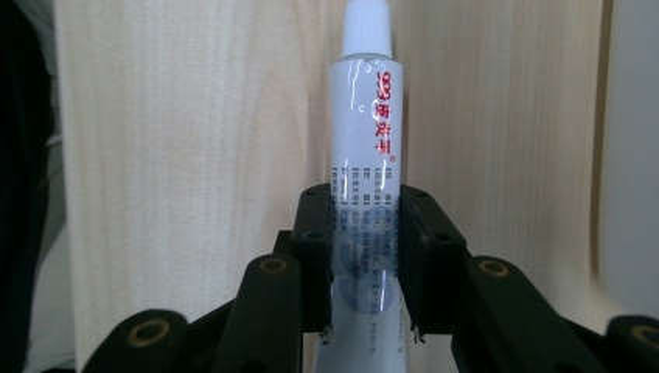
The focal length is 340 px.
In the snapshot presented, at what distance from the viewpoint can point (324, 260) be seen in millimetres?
74

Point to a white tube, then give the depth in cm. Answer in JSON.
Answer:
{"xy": [366, 156], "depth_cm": 8.5}

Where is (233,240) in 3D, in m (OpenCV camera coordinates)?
(-0.032, 0.018, 0.114)

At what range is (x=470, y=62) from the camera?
0.372 ft

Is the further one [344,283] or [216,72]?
[216,72]

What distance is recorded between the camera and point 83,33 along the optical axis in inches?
4.22

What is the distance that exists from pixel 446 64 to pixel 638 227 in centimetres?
8.8

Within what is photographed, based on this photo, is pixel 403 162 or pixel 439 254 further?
pixel 403 162

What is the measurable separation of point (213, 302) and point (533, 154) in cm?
12.2

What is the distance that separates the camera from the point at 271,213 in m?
0.114

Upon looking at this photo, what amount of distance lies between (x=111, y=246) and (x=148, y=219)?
1.6 centimetres

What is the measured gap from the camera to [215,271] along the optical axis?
115mm

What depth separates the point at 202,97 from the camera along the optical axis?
0.110 meters

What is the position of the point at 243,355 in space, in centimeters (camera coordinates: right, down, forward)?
(-1.2, 2.4, 4.8)

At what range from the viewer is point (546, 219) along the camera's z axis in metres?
0.118

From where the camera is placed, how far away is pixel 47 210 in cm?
19.3

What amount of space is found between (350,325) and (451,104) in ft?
0.255
